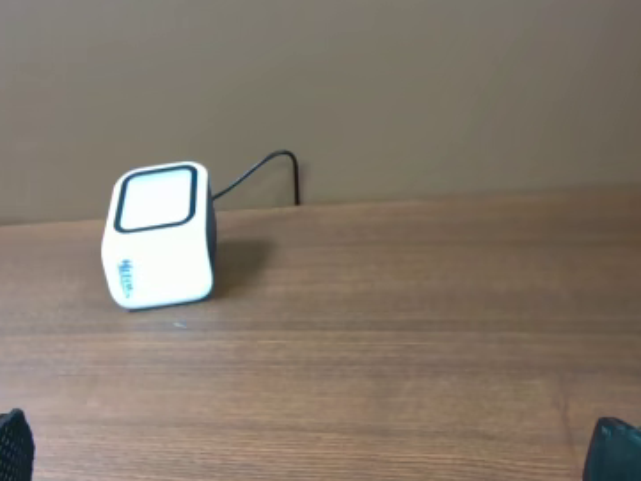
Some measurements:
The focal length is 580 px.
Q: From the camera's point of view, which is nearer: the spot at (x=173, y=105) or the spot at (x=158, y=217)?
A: spot at (x=158, y=217)
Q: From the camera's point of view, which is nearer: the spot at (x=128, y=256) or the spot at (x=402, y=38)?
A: spot at (x=128, y=256)
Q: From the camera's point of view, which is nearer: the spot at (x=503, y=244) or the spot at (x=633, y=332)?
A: spot at (x=633, y=332)
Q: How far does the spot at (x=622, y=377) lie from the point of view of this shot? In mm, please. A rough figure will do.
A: 353
